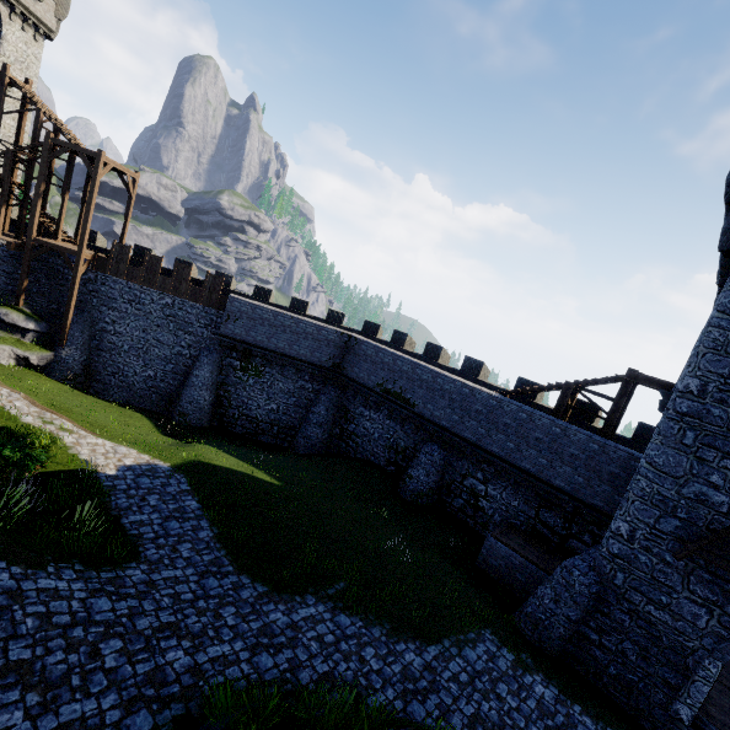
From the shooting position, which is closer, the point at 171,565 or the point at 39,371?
the point at 171,565

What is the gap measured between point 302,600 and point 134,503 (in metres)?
6.58

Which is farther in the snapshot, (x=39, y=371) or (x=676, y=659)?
(x=39, y=371)

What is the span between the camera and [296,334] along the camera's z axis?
25.4 meters

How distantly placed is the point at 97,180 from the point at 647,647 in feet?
107

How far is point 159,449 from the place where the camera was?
17.8m

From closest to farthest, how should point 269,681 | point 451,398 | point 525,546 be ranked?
1. point 269,681
2. point 525,546
3. point 451,398

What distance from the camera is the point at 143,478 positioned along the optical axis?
14535mm

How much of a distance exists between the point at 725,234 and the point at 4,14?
40158 mm

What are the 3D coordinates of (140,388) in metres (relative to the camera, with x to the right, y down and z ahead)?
(-15.11, 1.62, 26.09)

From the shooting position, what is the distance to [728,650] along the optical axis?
1091 cm

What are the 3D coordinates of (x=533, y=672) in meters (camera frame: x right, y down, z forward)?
(5.03, 9.22, 11.82)

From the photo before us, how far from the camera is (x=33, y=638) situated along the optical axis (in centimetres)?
738

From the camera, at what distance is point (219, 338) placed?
83.0ft

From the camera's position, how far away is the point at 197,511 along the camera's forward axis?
45.0 ft

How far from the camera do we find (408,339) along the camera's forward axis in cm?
2805

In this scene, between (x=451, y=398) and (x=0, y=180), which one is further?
(x=0, y=180)

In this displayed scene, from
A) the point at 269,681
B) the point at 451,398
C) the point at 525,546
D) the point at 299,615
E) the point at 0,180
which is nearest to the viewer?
the point at 269,681

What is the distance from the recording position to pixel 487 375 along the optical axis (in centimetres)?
2494

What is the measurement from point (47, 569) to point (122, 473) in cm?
588

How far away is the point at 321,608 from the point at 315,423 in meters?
14.6

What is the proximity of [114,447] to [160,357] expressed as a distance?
1097 centimetres

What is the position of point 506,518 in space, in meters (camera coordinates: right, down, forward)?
(6.63, 7.20, 18.58)
